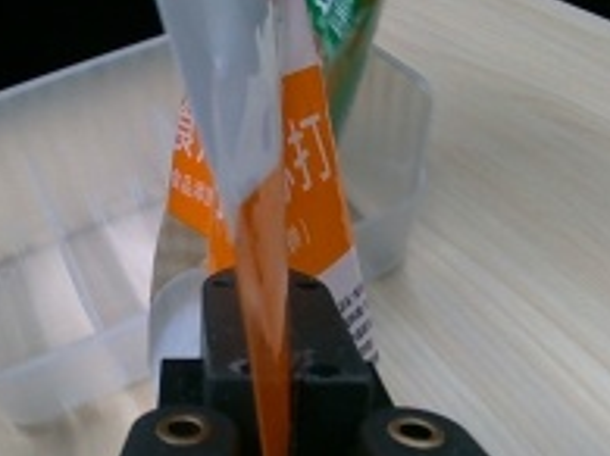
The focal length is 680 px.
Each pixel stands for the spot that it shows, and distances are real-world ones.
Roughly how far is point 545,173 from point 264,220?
36.6cm

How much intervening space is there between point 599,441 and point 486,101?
24.7cm

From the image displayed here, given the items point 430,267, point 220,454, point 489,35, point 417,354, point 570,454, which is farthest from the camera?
point 489,35

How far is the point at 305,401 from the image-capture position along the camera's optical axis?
7.4 cm

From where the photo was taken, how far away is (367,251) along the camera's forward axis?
325mm

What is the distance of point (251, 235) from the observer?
70 mm

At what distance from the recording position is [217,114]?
6.5cm

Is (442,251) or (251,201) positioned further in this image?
(442,251)

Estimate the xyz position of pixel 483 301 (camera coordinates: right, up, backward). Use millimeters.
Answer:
(83, -35, -339)

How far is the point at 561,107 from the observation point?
0.46m

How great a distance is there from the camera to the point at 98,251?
1.238ft

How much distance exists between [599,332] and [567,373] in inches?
1.12

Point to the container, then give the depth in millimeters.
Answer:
[42,207], 371 millimeters

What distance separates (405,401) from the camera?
0.976 ft

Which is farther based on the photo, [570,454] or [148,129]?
[148,129]

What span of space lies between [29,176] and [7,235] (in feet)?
0.13

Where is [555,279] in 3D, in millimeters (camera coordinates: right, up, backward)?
(117, -25, -347)

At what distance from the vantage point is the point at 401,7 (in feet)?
1.89
